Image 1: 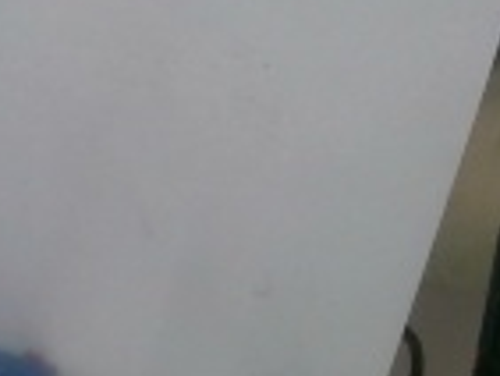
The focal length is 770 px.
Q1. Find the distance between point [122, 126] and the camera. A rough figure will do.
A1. 0.32 meters

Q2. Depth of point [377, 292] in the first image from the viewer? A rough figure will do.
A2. 0.34 meters

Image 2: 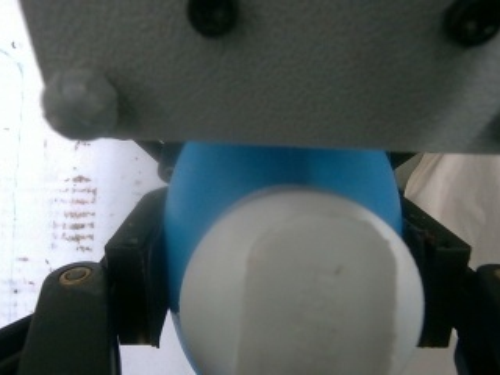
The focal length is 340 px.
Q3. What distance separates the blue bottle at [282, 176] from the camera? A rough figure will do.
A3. 0.07 meters

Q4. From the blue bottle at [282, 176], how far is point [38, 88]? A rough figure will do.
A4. 0.33 meters

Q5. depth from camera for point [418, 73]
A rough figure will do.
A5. 0.04 meters

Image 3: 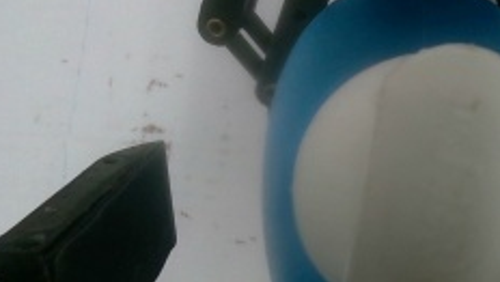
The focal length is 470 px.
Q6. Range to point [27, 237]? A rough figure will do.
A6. 0.07 meters

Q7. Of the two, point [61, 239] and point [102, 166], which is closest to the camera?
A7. Point [61, 239]

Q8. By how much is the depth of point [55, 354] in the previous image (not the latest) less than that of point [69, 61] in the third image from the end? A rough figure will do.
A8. 0.27 meters

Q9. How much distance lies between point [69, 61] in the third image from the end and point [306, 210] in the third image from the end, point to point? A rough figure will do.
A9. 0.12 meters

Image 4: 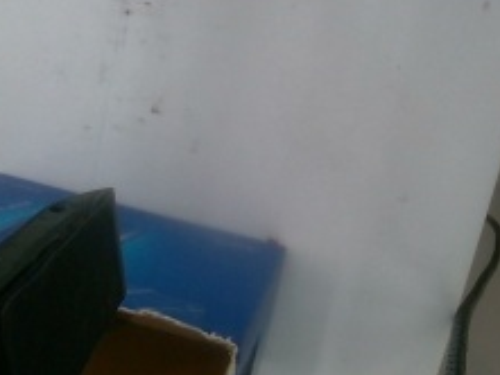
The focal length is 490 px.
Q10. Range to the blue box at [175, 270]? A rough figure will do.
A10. 0.29 meters

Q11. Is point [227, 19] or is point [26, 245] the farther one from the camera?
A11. Point [227, 19]

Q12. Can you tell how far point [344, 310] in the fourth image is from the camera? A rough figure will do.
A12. 0.37 meters

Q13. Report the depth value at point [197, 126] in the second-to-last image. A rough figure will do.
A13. 0.36 meters

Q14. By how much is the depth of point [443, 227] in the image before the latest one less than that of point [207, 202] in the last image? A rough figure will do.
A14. 0.30 meters

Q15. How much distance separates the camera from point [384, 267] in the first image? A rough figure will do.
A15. 0.34 meters

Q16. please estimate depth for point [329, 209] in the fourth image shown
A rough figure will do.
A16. 0.36 meters

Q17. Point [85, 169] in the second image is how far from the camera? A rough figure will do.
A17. 0.32 meters

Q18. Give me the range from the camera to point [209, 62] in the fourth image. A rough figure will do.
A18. 0.37 meters

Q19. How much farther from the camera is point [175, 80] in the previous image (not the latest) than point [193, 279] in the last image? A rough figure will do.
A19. 0.08 meters

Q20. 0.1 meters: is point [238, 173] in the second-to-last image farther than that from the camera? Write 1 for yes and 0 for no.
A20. 1

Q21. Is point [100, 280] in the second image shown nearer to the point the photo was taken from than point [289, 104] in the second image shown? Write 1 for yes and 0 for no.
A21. 0

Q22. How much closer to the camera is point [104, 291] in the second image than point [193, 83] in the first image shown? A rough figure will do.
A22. 0.26 meters

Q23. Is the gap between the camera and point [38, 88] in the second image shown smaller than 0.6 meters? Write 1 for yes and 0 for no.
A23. 1

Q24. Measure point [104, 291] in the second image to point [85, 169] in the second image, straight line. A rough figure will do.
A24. 0.28 meters

